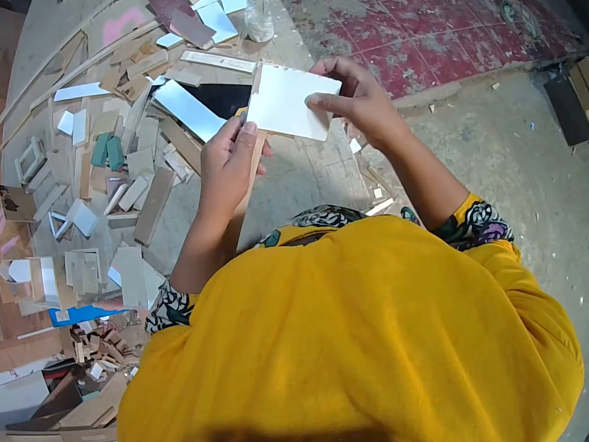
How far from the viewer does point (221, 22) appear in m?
0.634

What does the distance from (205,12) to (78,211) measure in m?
0.650

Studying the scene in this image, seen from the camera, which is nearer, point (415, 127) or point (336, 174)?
point (336, 174)

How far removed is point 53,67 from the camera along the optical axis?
647 millimetres

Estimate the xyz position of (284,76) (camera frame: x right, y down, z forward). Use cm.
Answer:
(-0.9, -15.9, 29.3)

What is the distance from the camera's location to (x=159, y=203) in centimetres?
61.1

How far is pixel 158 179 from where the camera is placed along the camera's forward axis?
608mm

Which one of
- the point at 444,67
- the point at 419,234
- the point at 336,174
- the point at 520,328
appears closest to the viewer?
the point at 520,328

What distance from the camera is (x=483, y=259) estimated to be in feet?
0.868

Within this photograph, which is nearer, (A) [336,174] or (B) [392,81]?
(A) [336,174]

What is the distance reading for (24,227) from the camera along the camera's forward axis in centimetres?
62.5

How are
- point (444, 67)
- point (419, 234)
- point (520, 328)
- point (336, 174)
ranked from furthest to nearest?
point (444, 67), point (336, 174), point (419, 234), point (520, 328)

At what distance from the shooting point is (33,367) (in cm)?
82.8

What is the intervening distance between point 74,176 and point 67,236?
0.166 meters

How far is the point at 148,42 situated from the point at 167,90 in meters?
0.225

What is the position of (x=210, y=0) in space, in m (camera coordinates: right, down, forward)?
(-0.227, -0.638, 0.638)

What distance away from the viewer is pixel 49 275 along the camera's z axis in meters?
0.634

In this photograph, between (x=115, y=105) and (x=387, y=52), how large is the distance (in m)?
1.234

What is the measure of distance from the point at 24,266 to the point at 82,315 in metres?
0.680

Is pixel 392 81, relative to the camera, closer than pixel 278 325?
No

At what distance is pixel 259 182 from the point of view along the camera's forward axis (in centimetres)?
63.2

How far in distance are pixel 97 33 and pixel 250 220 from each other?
827mm

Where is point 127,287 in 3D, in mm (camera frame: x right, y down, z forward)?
(-387, 158, 587)
